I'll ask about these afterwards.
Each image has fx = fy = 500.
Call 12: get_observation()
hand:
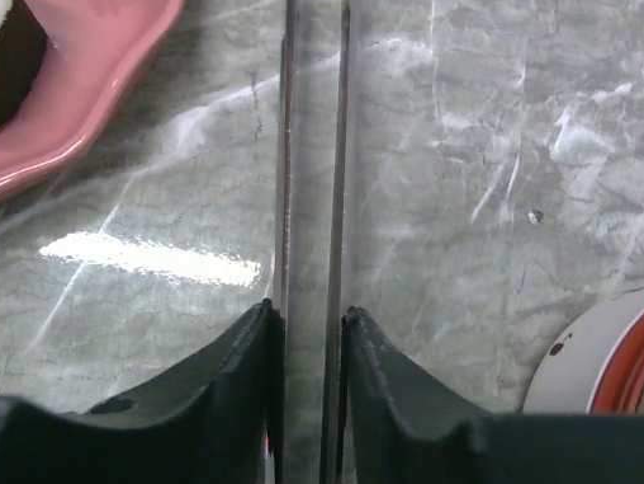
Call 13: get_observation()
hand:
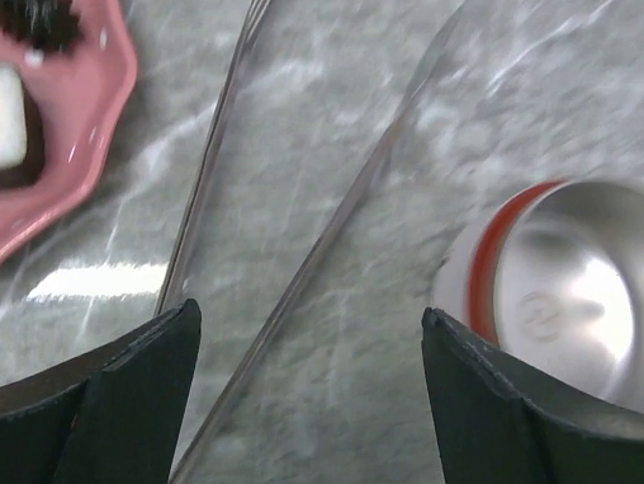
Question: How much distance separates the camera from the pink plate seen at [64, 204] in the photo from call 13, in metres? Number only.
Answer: 0.182

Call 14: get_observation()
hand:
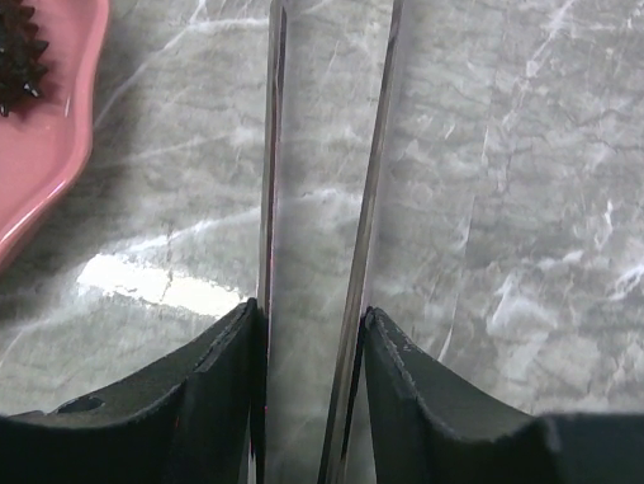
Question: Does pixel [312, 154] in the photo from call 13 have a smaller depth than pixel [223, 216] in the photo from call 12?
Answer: no

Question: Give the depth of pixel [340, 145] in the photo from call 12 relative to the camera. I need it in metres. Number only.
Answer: 0.169

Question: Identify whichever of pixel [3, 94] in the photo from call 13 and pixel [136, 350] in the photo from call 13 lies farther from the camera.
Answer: pixel [3, 94] in the photo from call 13

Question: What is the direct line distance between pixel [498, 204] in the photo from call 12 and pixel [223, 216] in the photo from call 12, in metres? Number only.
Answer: 0.093

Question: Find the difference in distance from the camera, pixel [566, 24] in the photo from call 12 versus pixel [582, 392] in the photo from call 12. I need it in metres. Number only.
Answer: 0.065

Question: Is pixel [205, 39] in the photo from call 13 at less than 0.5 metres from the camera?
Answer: yes

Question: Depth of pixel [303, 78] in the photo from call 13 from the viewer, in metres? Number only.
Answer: 0.242

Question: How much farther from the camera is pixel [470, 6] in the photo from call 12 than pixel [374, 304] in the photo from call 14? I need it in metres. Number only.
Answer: 0.026

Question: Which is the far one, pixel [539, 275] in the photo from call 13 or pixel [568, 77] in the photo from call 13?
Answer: pixel [568, 77] in the photo from call 13

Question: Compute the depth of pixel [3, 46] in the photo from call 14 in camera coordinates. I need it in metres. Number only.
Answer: 0.136

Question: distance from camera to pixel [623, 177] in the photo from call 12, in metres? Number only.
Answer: 0.178

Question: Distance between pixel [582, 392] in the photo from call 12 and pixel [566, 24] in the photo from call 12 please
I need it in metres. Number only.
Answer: 0.141

